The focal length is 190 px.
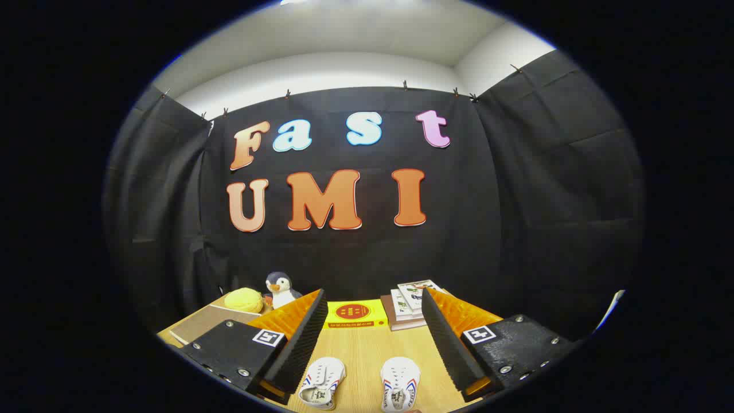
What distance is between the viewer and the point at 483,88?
2.733ft

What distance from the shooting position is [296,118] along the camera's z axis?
87.9 cm

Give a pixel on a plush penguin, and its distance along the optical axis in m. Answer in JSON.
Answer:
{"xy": [281, 289], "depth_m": 0.584}

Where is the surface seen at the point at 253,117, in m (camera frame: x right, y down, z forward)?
(-0.778, -0.716, 0.884)

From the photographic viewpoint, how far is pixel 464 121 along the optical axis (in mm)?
889

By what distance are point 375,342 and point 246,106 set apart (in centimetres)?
166.3

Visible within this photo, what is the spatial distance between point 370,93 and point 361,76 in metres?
0.239

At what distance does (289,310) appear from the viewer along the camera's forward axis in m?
0.100

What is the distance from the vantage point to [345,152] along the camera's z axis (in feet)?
2.844

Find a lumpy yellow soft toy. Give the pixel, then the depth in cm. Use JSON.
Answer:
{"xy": [243, 299], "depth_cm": 51.3}

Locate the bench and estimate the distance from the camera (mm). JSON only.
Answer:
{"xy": [358, 350], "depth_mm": 394}

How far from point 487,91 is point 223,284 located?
2178 mm

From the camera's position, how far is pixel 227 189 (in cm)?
86.2

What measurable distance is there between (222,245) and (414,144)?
127.5 centimetres

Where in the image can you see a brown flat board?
(203, 324)

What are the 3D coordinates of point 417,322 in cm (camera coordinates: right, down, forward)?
(14.5, 40.1, 50.3)

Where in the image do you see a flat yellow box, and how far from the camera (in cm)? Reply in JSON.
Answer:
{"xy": [352, 314], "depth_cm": 57.2}

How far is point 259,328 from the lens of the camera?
6.5 centimetres

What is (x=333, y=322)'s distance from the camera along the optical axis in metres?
0.514
